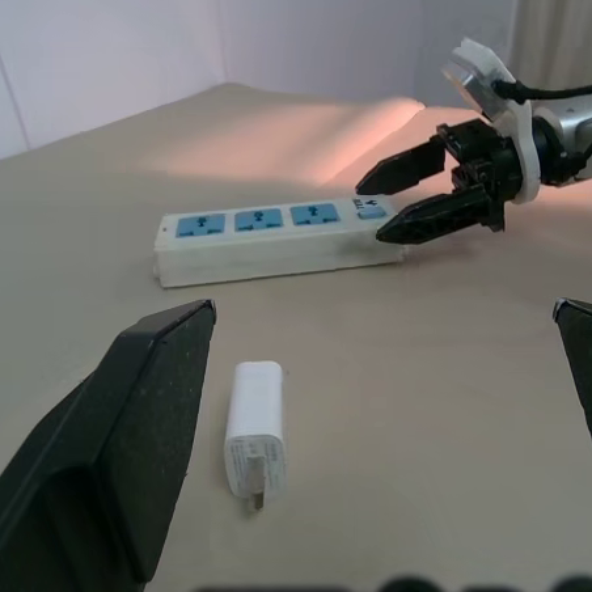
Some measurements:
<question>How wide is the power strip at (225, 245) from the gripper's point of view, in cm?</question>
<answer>Close to 5.4 cm.</answer>
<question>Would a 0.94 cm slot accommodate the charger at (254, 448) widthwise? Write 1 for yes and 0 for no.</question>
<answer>0</answer>
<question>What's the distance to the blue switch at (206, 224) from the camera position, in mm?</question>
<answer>I'd estimate 380 mm.</answer>
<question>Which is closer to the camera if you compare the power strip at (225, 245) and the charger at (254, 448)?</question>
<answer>The closer one is the charger.</answer>
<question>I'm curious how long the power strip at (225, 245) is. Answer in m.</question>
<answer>Looks like 0.157 m.</answer>
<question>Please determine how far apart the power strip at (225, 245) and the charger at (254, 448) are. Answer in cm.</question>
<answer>Best guess: 18.5 cm.</answer>
